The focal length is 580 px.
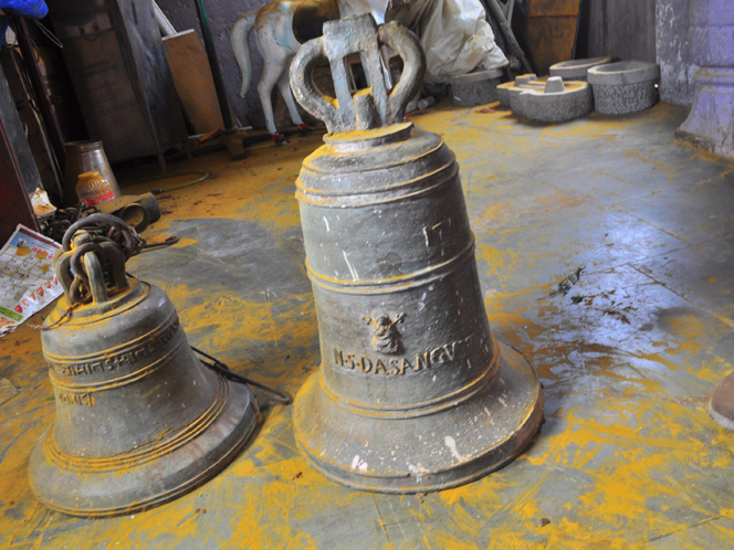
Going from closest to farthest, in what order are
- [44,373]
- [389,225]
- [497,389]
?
[389,225] < [497,389] < [44,373]

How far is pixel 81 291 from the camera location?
2.03 m

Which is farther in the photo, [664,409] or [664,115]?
[664,115]

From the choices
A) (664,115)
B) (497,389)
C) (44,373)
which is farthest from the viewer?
(664,115)

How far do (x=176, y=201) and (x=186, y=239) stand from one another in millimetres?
1352

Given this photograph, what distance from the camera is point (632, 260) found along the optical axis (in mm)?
3002

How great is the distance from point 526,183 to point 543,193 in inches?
12.1

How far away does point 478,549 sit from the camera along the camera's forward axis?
1.60 m

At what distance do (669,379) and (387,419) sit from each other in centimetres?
108

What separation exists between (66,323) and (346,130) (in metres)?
1.16

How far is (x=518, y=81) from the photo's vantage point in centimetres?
685

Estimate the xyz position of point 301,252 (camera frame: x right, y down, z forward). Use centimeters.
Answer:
(-44, -15, 389)

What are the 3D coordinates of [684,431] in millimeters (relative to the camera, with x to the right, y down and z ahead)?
(1032, 508, 1866)

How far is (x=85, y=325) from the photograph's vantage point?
6.43 ft

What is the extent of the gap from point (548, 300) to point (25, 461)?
93.5 inches

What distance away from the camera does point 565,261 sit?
314cm

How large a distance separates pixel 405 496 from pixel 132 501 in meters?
0.92

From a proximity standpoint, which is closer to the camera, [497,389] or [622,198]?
[497,389]

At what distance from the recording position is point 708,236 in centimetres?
306

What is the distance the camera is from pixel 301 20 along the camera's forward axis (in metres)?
7.56

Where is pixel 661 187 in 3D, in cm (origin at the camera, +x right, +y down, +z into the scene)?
(198, -59, 386)

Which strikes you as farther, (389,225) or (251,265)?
(251,265)

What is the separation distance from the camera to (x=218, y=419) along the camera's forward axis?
7.09ft
